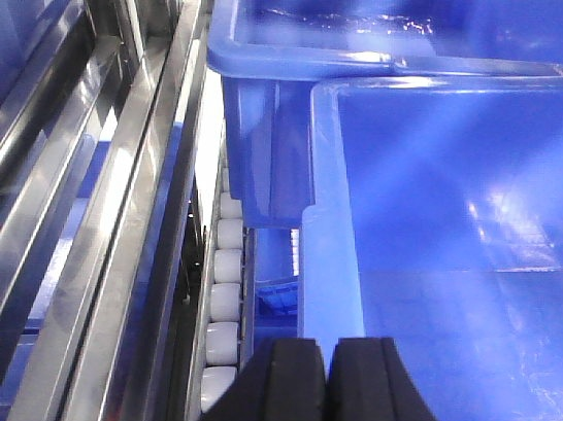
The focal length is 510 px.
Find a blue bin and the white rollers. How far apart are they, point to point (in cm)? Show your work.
Blue bin: pixel (495, 258), depth ≈ 42.1 cm
White rollers: pixel (222, 310), depth ≈ 40.5 cm
Offset in the image plane ≈ 22.5 cm
Depth offset = 42.1 − 40.5 = 1.6 cm
Total distance = √(offset in the image plane² + depth offset²) = √(22.5² + 1.6²) = 22.6 cm
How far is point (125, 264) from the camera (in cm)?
38.1
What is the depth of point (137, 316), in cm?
38.0
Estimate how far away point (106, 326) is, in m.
0.35
